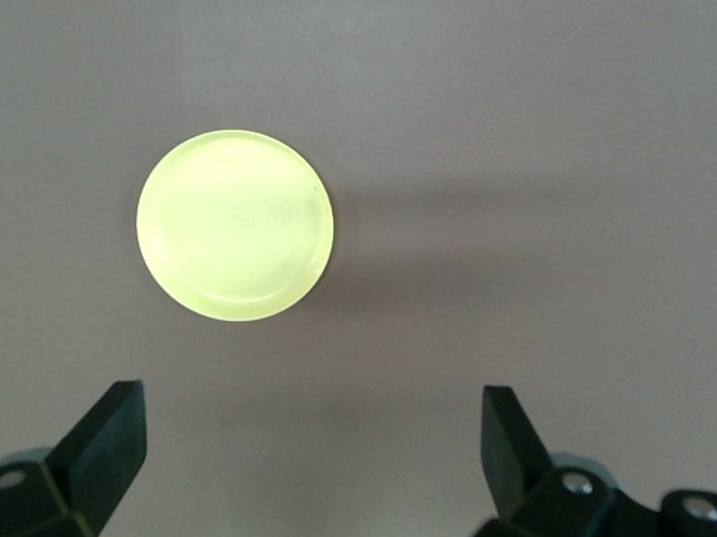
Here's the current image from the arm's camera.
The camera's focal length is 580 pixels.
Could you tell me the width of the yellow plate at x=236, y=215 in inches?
7.4 inches.
